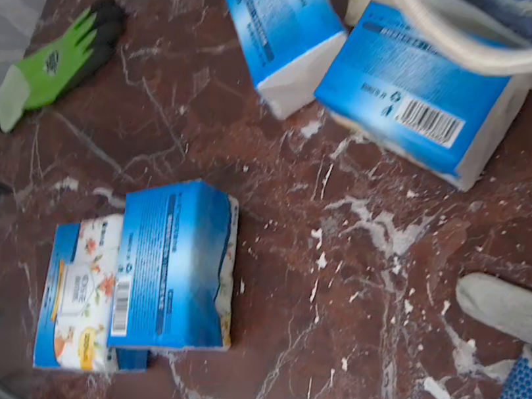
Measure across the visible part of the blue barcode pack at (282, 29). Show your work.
Real size ≈ 8.7 cm
Edges: (242, 50), (330, 5)
Size in pixels = √((330 - 242)² + (50 - 5)²) = 99 px
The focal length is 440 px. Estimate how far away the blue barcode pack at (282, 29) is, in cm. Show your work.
Depth = focal length · real size / size in pixels = 440 · 8.7 / 99 = 38.7 cm
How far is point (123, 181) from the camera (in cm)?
53.4
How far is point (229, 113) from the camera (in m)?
0.492
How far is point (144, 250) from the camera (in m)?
0.390
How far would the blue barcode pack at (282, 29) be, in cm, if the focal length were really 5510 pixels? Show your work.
Depth = focal length · real size / size in pixels = 5510 · 8.7 / 99 = 484.2 cm
